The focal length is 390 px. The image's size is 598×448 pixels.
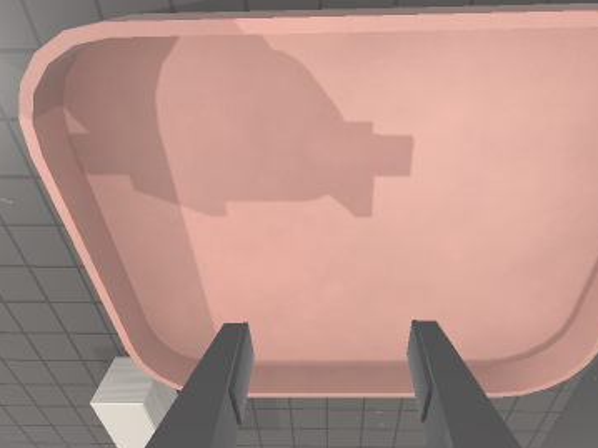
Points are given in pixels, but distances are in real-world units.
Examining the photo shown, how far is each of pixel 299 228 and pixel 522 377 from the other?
0.518 ft

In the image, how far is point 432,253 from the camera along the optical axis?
18.4 centimetres

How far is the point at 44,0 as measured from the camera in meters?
0.144

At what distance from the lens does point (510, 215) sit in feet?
0.554

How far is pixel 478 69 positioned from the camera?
13.8 centimetres

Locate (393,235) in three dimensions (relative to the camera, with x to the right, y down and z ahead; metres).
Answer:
(0.046, 0.006, 0.180)

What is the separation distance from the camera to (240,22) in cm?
12.1

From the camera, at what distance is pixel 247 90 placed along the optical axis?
151 millimetres

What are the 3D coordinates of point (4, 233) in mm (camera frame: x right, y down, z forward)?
(-141, 6, 203)

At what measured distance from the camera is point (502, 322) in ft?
0.673

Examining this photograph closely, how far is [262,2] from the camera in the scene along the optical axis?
13.7 centimetres

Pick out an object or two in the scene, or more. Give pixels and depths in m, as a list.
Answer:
- tray [373, 180]: 0.166 m
- box [130, 405]: 0.222 m
